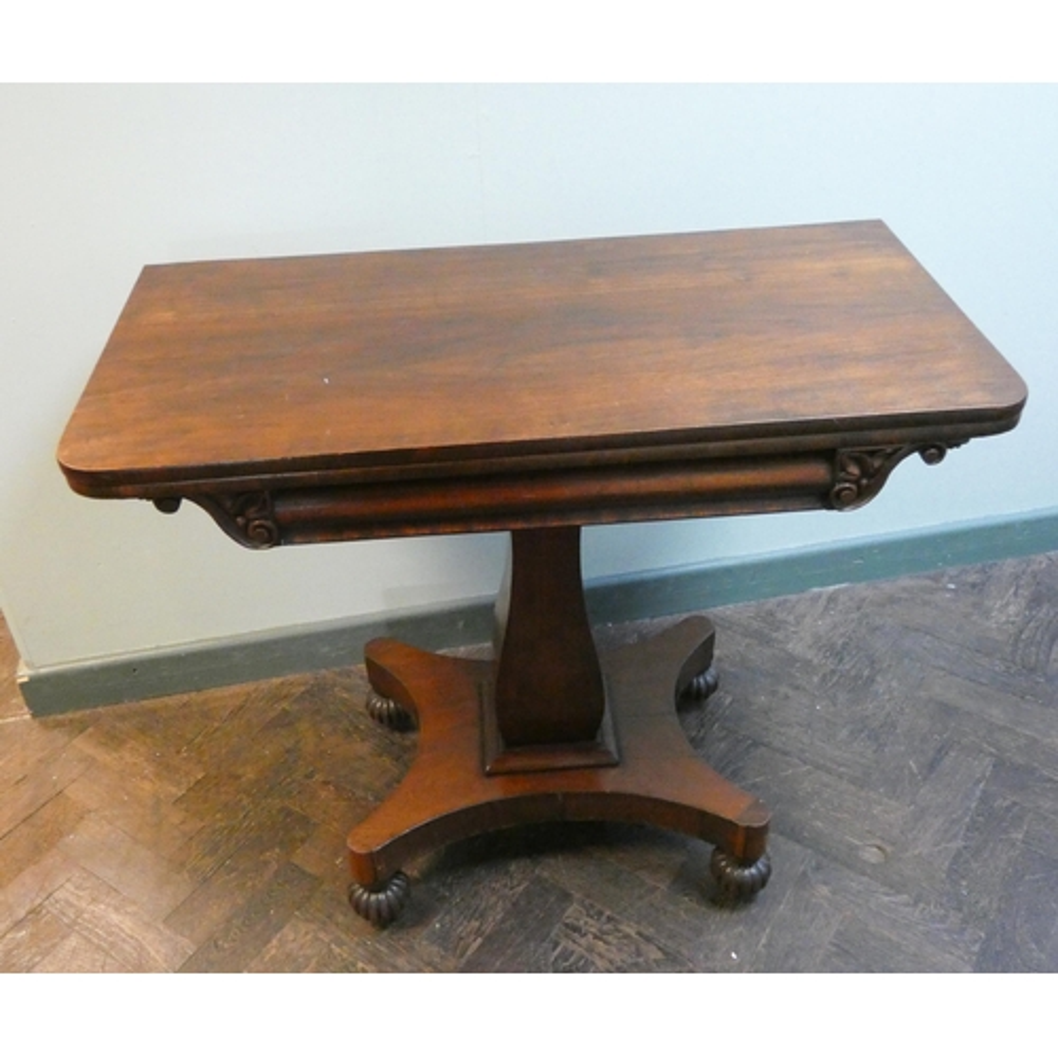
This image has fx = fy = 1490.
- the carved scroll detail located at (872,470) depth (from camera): 1.425 meters
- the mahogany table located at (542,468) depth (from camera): 1.385 meters
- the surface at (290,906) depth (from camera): 1.780 meters
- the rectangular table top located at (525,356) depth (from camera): 1.474 meters
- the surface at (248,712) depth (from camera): 2.065 meters
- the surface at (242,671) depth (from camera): 2.105 meters
